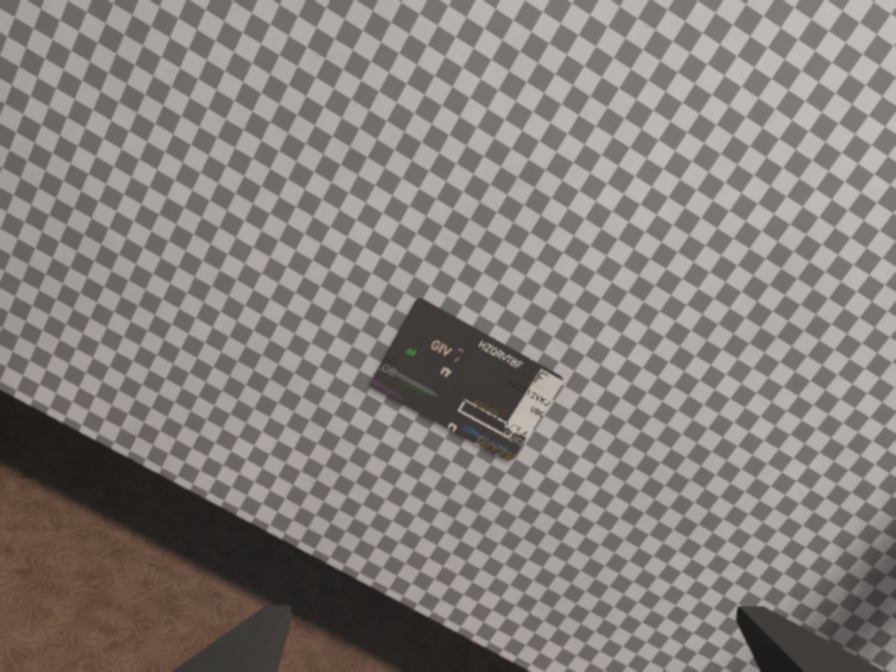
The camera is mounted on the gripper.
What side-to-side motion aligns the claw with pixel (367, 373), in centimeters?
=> 6 cm to the left
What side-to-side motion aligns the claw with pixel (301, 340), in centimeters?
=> 9 cm to the left
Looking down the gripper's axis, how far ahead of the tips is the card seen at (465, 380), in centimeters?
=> Approximately 18 cm
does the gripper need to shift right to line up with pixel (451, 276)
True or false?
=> False
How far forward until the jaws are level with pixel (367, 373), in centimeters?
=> Approximately 18 cm
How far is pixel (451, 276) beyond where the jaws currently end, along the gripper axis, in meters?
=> Approximately 0.18 m
